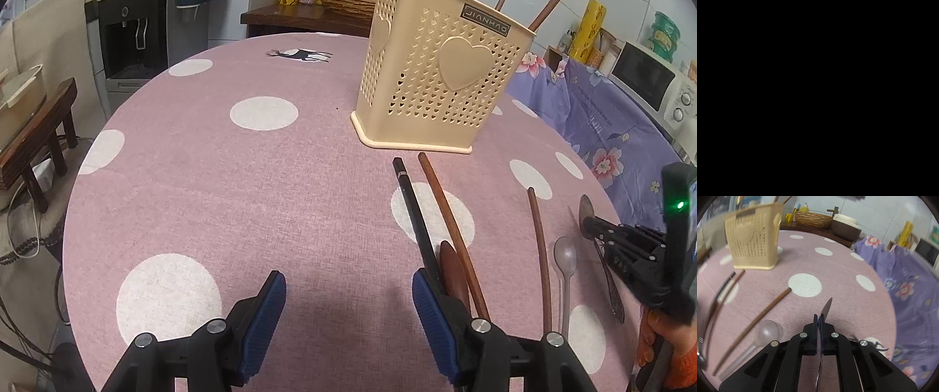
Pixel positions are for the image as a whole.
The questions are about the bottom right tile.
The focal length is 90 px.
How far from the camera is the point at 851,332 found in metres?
0.144

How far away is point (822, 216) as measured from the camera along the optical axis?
0.542 meters

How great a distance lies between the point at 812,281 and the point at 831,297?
0.183 feet

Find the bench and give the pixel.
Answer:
[833,268]

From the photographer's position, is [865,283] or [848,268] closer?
[865,283]

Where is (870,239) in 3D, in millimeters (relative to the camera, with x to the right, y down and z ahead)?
(400, -408, 538)

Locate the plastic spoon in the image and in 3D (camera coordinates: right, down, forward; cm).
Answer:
(765, 334), at (-7.7, 6.1, 10.9)

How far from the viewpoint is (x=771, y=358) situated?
0.157 feet

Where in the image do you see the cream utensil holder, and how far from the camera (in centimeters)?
[753, 237], 12.7 centimeters

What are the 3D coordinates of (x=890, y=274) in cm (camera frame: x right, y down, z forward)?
(64.7, -16.4, 63.4)

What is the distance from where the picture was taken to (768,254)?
16.9 centimetres

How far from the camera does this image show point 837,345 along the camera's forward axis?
66mm

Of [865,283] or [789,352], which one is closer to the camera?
[789,352]

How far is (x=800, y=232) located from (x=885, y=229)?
3.294ft

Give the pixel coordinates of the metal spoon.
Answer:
[826, 308]

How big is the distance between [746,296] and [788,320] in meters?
0.099

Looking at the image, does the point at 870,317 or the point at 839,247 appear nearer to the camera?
the point at 870,317

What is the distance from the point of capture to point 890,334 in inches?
5.96

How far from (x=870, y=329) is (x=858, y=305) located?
2.37 inches

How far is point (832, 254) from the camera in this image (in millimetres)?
333

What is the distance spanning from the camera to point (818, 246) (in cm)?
35.9
